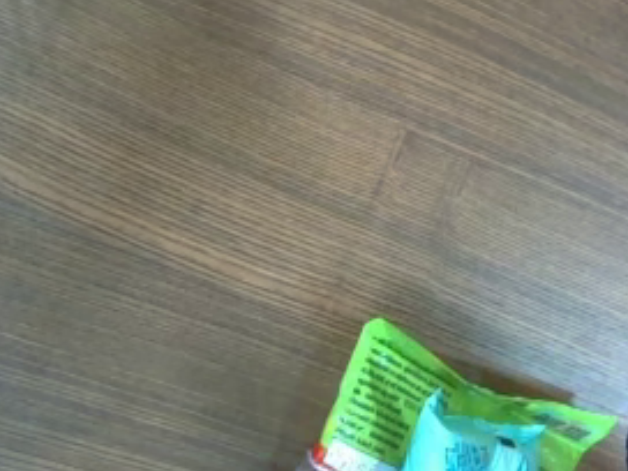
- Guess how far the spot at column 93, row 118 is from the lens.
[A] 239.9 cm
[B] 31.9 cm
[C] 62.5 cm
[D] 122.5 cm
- [B] 31.9 cm
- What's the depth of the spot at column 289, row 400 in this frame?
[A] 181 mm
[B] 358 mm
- [B] 358 mm
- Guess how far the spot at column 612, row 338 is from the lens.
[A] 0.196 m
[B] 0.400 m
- [B] 0.400 m
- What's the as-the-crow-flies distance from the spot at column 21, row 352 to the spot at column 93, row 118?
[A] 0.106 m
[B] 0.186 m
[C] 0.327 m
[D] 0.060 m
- [A] 0.106 m
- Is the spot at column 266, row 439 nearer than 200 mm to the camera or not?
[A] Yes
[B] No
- [B] No
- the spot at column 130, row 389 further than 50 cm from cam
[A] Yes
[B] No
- [B] No
